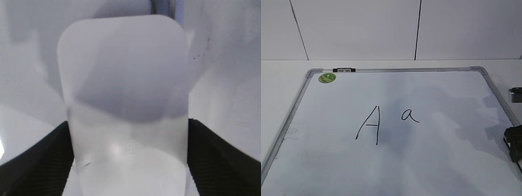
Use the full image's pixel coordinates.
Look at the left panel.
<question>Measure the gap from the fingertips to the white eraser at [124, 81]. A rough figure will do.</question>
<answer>4 cm</answer>
